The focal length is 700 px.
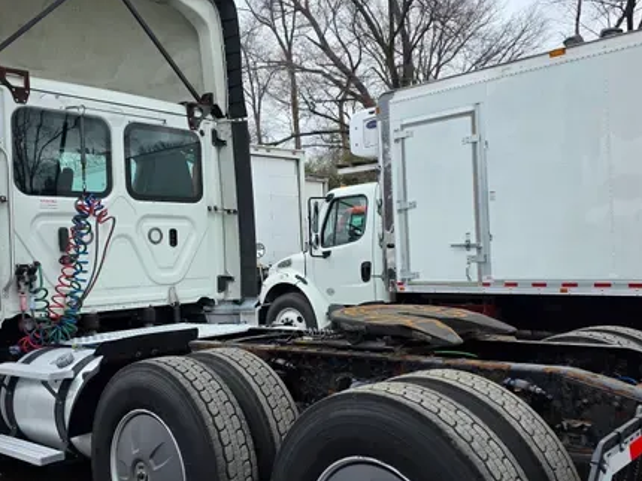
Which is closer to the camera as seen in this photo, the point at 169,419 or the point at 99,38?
the point at 169,419

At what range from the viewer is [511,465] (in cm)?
224

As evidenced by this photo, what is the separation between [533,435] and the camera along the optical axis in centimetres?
239

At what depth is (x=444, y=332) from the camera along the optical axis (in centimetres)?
326

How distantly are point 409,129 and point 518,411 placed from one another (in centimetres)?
588

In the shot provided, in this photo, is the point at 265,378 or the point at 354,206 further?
the point at 354,206

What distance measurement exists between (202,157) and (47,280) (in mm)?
1572

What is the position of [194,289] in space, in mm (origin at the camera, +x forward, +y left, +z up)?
(5375, 981, -378)

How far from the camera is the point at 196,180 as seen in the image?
17.7 feet

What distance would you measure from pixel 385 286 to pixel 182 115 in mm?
3969

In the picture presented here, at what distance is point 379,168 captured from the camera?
8.41 meters

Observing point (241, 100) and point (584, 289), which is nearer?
point (241, 100)

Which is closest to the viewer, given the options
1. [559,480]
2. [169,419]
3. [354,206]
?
[559,480]

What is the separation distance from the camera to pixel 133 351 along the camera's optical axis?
4.12 m

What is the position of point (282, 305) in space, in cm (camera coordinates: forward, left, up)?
(991, 55, -93)

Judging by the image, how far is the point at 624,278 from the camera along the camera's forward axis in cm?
656

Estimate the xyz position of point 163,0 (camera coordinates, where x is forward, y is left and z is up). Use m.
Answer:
(5.33, 1.20, 1.82)

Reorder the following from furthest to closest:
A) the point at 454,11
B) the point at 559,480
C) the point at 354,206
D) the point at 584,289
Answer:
the point at 454,11 > the point at 354,206 > the point at 584,289 > the point at 559,480

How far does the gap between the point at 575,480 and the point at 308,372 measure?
5.13 feet

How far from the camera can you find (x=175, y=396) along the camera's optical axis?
3109mm

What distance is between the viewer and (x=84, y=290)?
4.64m

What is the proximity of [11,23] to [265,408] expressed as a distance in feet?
11.2

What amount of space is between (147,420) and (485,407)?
5.41ft
